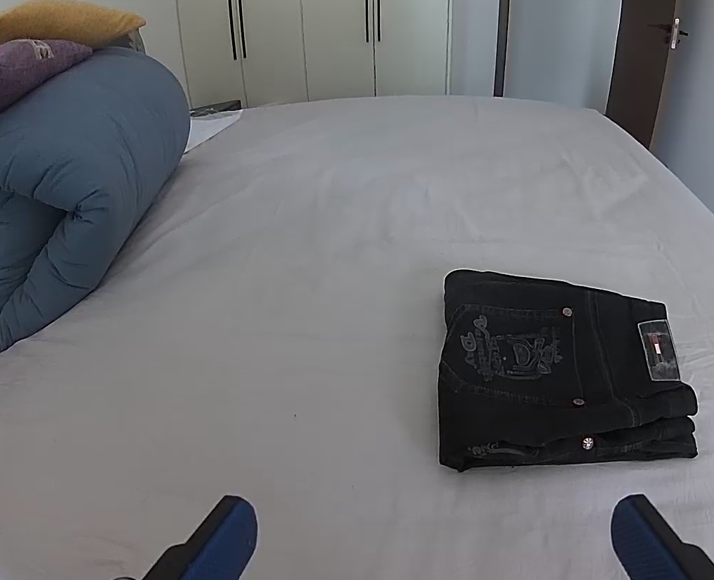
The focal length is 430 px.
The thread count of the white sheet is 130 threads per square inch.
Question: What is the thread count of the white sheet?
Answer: The thread count of the white sheet is 130 threads per square inch.

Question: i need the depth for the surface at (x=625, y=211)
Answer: Close to 68.2 cm.

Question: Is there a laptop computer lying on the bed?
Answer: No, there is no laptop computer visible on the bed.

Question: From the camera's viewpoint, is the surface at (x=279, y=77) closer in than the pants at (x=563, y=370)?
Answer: No

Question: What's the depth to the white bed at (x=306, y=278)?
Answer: 61.4 cm.

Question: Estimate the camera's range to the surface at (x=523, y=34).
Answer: The depth is 260.0 cm.

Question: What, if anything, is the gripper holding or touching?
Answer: The gripper does not appear to be holding or touching anything.

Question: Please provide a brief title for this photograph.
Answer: Folded Garment on a Bed

